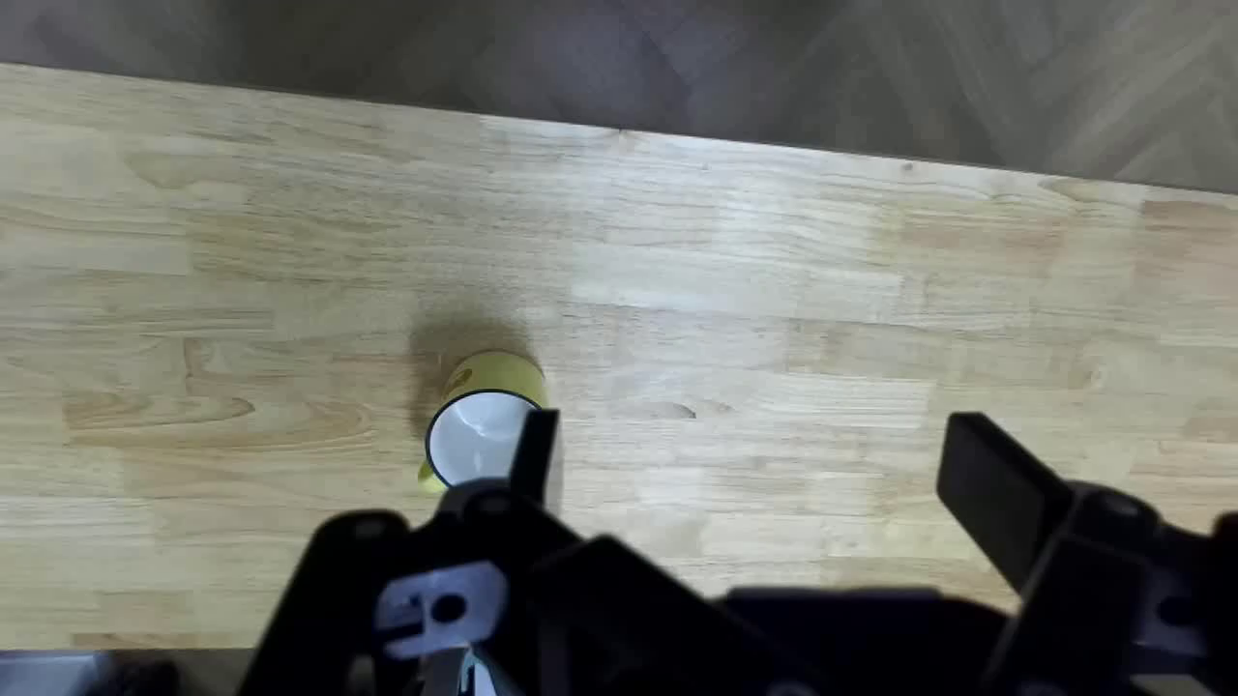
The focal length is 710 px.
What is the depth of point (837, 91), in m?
1.36
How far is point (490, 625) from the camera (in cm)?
11.6
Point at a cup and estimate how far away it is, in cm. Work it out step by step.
Pixel: (496, 383)
Edges: (442, 490), (517, 355)
Apparent size = sqrt((517 - 442)**2 + (490 - 355)**2) = 154 px
Actual size ~ 11.9 cm
Distance from the camera = focal length * actual size / apparent size = 710 * 11.9 / 154 = 54.9 cm
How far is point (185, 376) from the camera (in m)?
0.56
